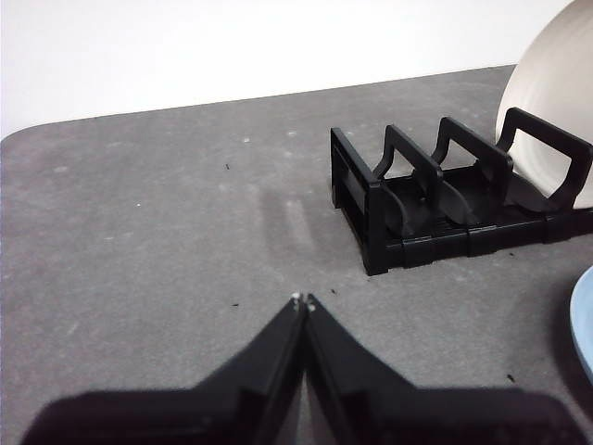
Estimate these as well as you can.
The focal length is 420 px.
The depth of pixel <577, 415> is 0.22 m.
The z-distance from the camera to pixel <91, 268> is 0.35 m.
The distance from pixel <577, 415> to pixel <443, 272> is 0.13 m.
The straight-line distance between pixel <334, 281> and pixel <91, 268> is 0.20 m.
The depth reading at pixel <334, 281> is 0.32 m.
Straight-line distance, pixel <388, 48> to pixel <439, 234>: 0.53 m.
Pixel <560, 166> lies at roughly 0.37 m from the camera.
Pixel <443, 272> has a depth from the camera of 0.32 m.
